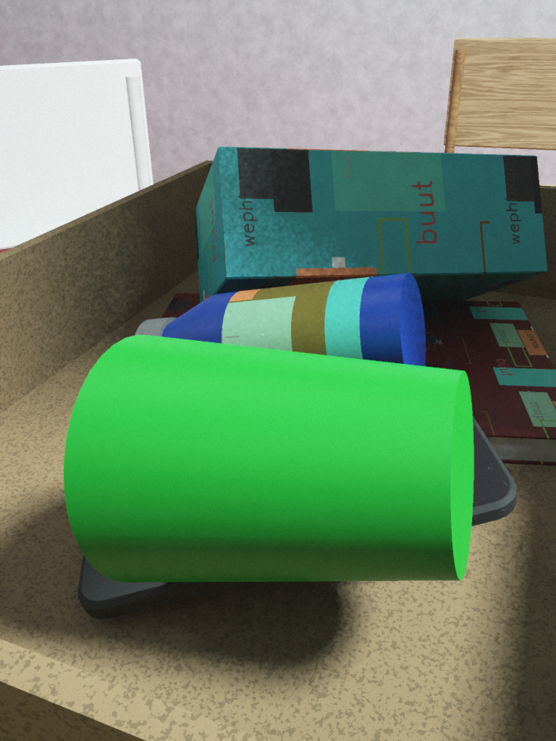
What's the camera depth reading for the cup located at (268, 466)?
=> 157 millimeters
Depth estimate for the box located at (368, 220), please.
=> 318 millimeters
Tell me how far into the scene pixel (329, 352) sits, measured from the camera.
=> 249 millimeters
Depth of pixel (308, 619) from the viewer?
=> 215 millimeters
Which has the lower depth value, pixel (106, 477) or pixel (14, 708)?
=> pixel (14, 708)
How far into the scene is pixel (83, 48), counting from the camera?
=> 3626 millimeters
